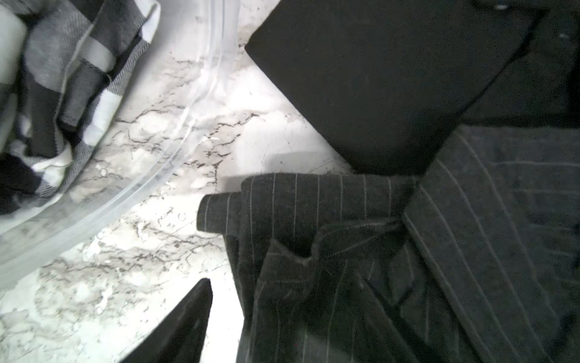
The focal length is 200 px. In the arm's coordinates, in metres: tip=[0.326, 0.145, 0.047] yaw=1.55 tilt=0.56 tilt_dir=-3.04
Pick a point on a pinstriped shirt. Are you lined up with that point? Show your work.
Pinstriped shirt: at (345, 251)
Spot straight below the gripper: (288, 266)
Error right in the image: about 0.030 m
Error up in the image: about 0.017 m
Image right, in the arm's axes = (cos(yaw), sin(yaw)) = (cos(1.55), sin(1.55)) = (0.021, 1.000)
Image up, in the arm's axes = (-sin(yaw), cos(yaw)) = (-1.000, 0.021)
Move = error right * image right + error up * image up = 0.030 * (0.021, 1.000) + 0.017 * (-1.000, 0.021) = (-0.016, 0.030) m
Goal = tip + move = (0.326, 0.145) + (-0.016, 0.030) = (0.310, 0.175) m
Distance to move = sqrt((-0.016)^2 + 0.030^2) = 0.034 m
Lined up (within 0.02 m)? 0.034 >= 0.02, so no
